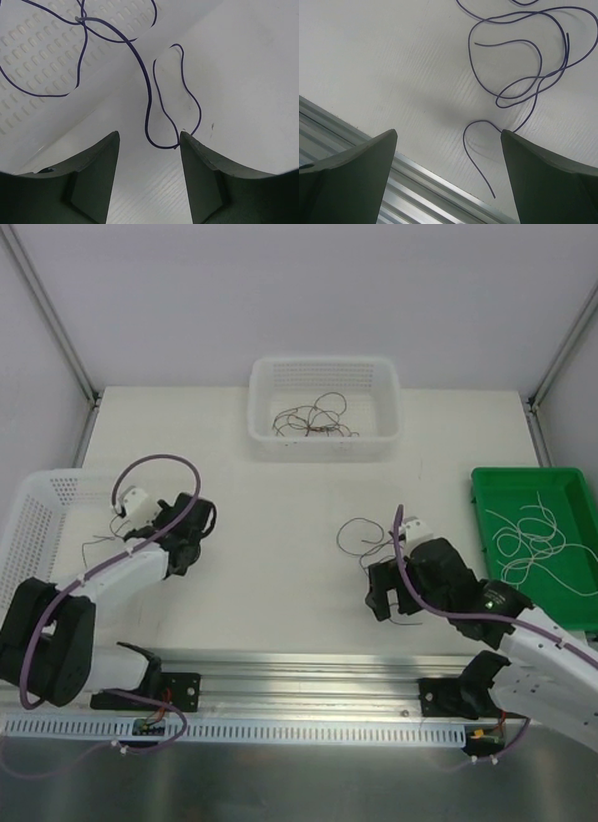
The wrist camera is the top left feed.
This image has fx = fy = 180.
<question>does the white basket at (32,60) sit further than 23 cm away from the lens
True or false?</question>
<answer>false</answer>
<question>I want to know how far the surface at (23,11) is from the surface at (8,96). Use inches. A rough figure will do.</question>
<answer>Approximately 3 in.</answer>
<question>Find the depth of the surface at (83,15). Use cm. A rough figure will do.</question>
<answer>I'd say 19 cm.</answer>
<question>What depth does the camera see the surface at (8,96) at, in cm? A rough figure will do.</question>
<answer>Around 18 cm.</answer>
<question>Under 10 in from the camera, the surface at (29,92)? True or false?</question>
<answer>true</answer>
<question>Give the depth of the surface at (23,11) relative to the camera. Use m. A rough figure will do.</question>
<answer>0.18 m, roughly.</answer>
